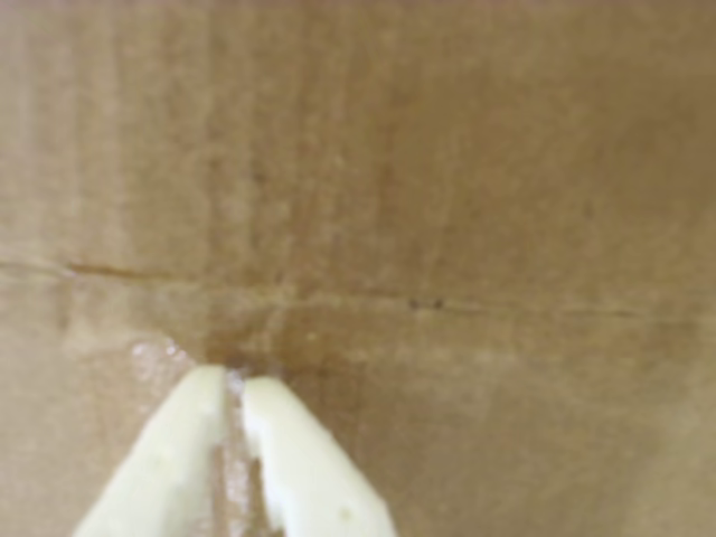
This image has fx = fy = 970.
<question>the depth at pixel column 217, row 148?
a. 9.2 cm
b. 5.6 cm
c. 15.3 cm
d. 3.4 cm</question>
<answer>a. 9.2 cm</answer>
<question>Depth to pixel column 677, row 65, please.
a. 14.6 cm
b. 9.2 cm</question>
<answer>b. 9.2 cm</answer>
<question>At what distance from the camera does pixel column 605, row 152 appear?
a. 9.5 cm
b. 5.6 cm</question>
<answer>a. 9.5 cm</answer>
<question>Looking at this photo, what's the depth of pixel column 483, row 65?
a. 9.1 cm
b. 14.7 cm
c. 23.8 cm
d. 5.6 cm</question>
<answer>a. 9.1 cm</answer>
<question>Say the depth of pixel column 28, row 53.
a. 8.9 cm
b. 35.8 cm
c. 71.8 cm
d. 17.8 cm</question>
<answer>a. 8.9 cm</answer>
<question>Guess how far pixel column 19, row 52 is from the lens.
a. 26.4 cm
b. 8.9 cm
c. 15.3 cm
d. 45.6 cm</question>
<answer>b. 8.9 cm</answer>
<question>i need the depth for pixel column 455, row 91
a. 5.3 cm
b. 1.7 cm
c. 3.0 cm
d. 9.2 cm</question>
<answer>d. 9.2 cm</answer>
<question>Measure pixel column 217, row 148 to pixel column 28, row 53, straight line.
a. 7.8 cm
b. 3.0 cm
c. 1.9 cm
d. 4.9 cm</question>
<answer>c. 1.9 cm</answer>
